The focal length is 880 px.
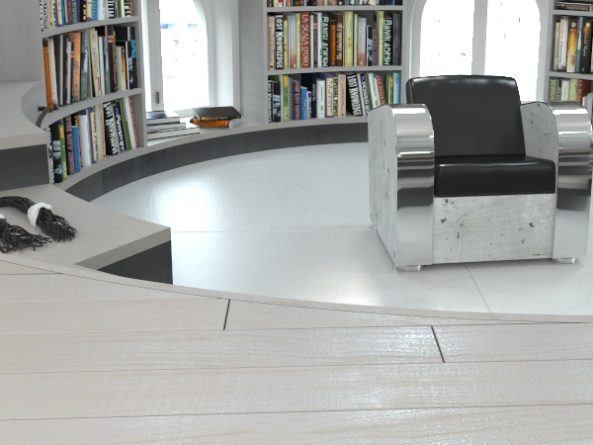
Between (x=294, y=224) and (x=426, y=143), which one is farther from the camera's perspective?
(x=294, y=224)

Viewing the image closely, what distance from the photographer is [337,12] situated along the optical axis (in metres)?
5.74

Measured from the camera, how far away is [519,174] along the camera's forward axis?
3.50 meters

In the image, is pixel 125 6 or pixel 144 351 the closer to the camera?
pixel 144 351

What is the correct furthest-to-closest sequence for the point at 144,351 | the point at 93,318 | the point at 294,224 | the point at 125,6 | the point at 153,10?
1. the point at 153,10
2. the point at 125,6
3. the point at 294,224
4. the point at 93,318
5. the point at 144,351

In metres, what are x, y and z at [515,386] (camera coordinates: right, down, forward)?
(0.32, 0.24, 1.27)

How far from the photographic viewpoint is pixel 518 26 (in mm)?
29888

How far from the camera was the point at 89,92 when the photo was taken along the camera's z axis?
4.57 metres

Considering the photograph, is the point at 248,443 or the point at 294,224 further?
the point at 294,224

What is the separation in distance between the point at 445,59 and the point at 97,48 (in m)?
26.6

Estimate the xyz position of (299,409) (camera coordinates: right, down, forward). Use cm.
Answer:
(1, 25, 123)

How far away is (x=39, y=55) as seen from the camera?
3.90 metres

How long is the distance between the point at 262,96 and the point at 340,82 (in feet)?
1.78

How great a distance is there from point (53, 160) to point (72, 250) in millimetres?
1989

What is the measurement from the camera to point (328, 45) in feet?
18.3

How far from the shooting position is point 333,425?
3.89 feet

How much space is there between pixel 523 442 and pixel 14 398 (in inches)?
27.5

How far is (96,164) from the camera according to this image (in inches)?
181

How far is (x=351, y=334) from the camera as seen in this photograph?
144cm

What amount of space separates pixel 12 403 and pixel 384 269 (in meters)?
2.47

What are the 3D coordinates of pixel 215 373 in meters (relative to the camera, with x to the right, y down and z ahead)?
(-0.12, 0.22, 1.33)

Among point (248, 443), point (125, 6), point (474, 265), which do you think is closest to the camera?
point (248, 443)

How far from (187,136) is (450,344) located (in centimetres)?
397
